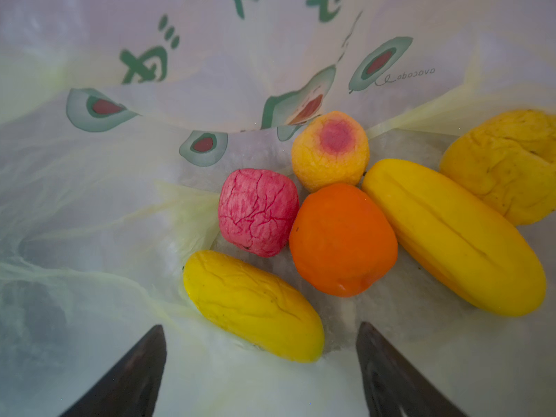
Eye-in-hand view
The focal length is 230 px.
Q1. Judging from the image, how far is the spot at x=35, y=310 from the fruit @ x=342, y=238 (cm)? Number only.
A1. 33.6

Q2. distance camera the spot at x=260, y=333
(Unit: cm) Number only.
A2. 16.2

Q3. I'd like the distance from the camera to the fruit @ x=342, y=238. (Unit: cm) Number only.
A3. 15.2

Q4. Estimate how far the spot at x=504, y=146 lies from the spot at x=163, y=285 in the physical scene. (Unit: cm) Number only.
A4. 28.5

Q5. Given the spot at x=35, y=310 and the spot at x=286, y=350, return the one farther from the camera.
A5. spot at x=35, y=310

Q6. which one closer to camera, the spot at x=504, y=146 or the spot at x=163, y=285?
A6. spot at x=504, y=146

Q7. What's the 3D distance the spot at x=365, y=257 to the spot at x=314, y=356 (cm)? Number only.
A7. 7.3

Q8. distance from camera to the spot at x=314, y=356 (cm)? Number only.
A8. 16.3

